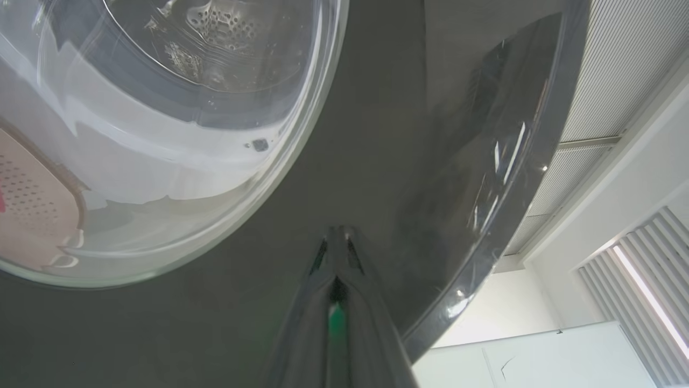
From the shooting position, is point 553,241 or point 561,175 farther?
point 553,241

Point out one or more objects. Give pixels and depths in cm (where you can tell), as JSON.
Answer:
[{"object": "bright strip light", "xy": [651, 299]}, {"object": "ribbed white ceiling", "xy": [609, 59], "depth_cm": 127.2}, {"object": "louvred panel", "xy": [661, 242]}]

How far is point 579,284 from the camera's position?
2107mm

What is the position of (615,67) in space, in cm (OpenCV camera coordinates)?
(142.7, -75.8, 130.6)

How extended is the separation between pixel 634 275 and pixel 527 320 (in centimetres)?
94.7

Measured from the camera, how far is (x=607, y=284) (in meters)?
1.863

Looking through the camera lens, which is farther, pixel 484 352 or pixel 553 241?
pixel 553 241

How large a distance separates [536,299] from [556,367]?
1617 millimetres

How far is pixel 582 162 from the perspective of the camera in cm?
183.9

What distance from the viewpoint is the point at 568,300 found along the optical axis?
7.285ft

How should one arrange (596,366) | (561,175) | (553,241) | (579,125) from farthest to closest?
(553,241), (561,175), (579,125), (596,366)

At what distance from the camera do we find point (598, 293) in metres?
1.930

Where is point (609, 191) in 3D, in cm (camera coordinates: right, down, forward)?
(187.7, -13.2, 180.3)

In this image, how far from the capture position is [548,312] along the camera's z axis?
94.10 inches

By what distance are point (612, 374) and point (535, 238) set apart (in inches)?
68.46

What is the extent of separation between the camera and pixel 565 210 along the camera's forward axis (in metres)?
2.202

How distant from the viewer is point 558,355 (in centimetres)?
117.5

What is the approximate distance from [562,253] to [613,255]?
1.512ft
